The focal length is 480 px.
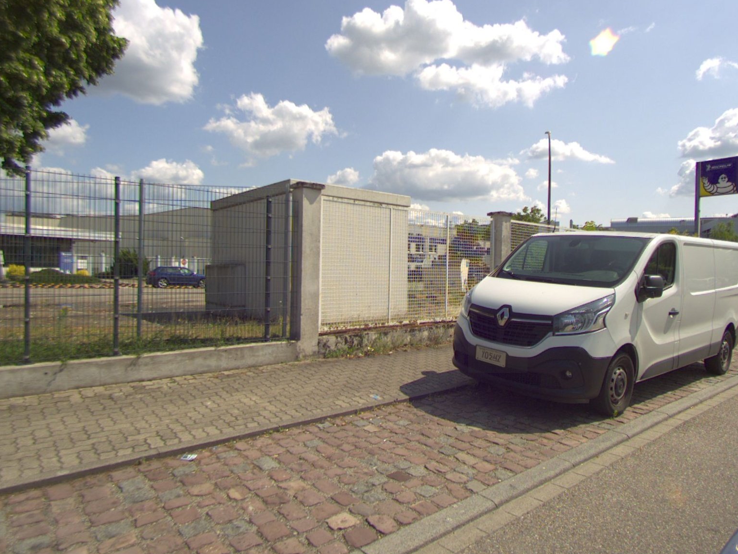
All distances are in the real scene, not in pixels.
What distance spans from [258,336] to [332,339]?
1.08 m

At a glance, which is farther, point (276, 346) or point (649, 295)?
point (276, 346)

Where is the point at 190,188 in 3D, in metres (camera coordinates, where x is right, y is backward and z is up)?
(-2.39, -6.53, 1.15)

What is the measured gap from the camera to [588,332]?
14.9 ft

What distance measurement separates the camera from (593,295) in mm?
4767

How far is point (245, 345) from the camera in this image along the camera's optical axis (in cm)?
616

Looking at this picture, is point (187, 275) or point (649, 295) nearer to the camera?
point (649, 295)

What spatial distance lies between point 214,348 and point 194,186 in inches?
84.3

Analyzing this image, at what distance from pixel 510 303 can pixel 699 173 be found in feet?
67.5

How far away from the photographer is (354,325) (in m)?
8.30

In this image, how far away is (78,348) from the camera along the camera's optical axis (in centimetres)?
619

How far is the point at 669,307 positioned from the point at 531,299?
1819mm

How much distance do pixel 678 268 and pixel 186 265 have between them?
245 inches

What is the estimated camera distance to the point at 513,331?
16.3 ft

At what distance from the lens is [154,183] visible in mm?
6488

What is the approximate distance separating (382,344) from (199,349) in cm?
281

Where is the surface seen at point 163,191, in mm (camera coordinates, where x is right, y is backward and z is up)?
(-2766, -6578, 1117)

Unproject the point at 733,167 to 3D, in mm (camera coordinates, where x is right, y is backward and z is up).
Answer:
(15156, -19343, 4358)

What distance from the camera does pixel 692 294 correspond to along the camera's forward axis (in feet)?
19.1

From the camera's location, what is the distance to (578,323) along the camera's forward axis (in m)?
4.70

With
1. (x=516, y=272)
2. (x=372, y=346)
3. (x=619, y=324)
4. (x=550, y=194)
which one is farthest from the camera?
(x=550, y=194)

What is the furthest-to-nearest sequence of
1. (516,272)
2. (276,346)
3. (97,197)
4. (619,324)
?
1. (276,346)
2. (516,272)
3. (97,197)
4. (619,324)
